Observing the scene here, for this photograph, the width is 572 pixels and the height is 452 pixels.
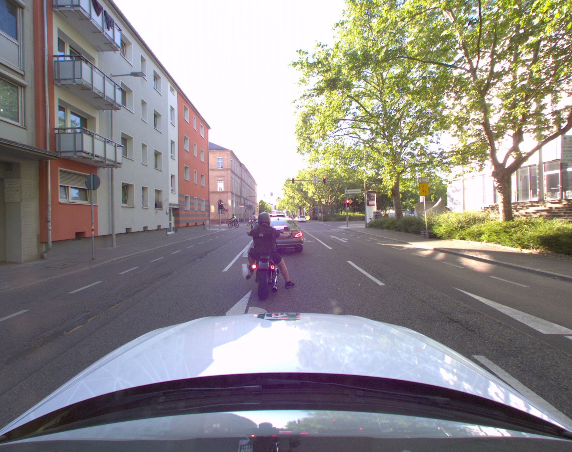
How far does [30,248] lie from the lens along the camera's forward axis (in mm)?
8763

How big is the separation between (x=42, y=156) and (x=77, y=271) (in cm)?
405

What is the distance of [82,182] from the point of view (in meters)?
11.3

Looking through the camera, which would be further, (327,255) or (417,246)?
(417,246)

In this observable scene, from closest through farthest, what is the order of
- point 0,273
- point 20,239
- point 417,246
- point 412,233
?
point 0,273 < point 20,239 < point 417,246 < point 412,233

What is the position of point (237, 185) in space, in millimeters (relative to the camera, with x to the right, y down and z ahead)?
(-10802, -8852, 56269)

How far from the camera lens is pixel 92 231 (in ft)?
38.0

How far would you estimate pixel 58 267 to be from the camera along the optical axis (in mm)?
8293

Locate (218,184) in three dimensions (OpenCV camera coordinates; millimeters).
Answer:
(-12793, -7679, 48298)

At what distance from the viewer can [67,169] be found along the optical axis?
10.1 metres

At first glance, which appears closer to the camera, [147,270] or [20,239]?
[147,270]

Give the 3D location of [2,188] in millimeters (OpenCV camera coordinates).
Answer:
(-9829, -1274, 8597)

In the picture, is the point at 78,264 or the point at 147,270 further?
the point at 78,264

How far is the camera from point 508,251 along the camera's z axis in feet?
32.3

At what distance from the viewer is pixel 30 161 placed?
28.6ft

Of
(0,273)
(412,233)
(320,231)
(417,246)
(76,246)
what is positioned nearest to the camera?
(0,273)

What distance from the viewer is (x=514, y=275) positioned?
6890mm

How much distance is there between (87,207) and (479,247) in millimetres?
16688

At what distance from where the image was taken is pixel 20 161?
27.4 feet

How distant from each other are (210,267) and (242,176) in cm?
5466

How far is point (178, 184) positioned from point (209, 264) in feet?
51.3

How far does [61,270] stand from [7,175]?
13.1 ft

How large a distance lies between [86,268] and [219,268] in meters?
4.60
